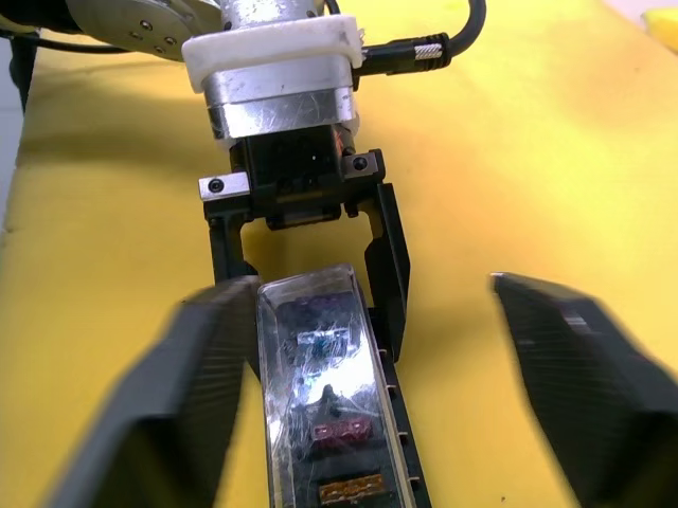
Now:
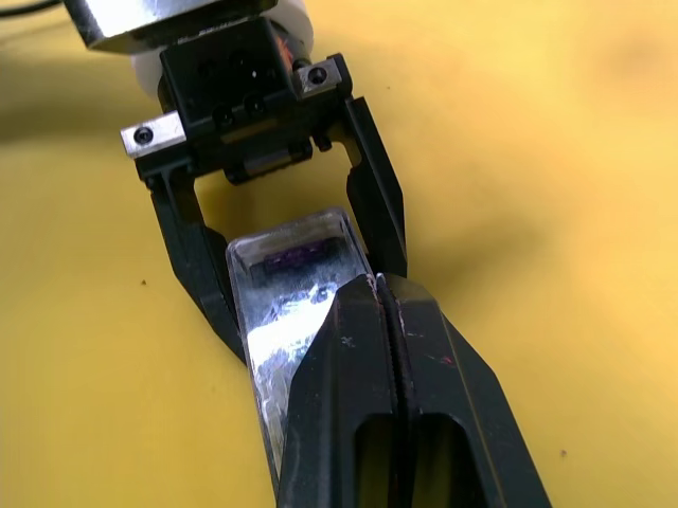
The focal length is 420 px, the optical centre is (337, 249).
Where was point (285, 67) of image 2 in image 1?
[337, 154]
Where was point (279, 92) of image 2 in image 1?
[329, 174]
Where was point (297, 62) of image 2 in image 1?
[345, 150]
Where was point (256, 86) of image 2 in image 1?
[313, 166]
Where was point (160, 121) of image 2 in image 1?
[231, 176]
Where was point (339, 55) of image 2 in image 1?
[379, 150]
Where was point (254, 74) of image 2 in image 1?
[314, 158]
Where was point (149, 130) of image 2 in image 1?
[221, 182]
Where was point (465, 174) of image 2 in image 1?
[462, 255]
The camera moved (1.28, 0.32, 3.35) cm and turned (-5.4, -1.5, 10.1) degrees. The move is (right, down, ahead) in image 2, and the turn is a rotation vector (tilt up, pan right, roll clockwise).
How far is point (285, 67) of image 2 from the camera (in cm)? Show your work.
Match in image 1: (337, 154)
Lens distortion: small
With the camera's turn undone = (337, 154) rotated by (5.4, 1.5, -10.1) degrees = (327, 112)
Shift in y = 112 - 67 = 45 px
Pixels from centre = 112 - 249 = -137 px
Depth = (focal length * move down - pixels from centre * move ahead) / shift = (420 * 0.32 - (-137) * 3.35) / 45 = (134.4 - (-458.95)) / 45 = 593.35 / 45 = 13.2 cm
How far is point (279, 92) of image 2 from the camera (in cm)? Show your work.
Match in image 1: (329, 174)
Lens distortion: small
With the camera's turn undone = (329, 174) rotated by (5.4, 1.5, -10.1) degrees = (323, 134)
Shift in x = 323 - 279 = 44 px
Pixels from centre = 323 - 337 = -14 px
Depth = (focal length * move right - pixels from centre * move ahead) / shift = (420 * 1.28 - (-14) * 3.35) / 44 = (537.6 - (-46.9)) / 44 = 584.5 / 44 = 13.3 cm
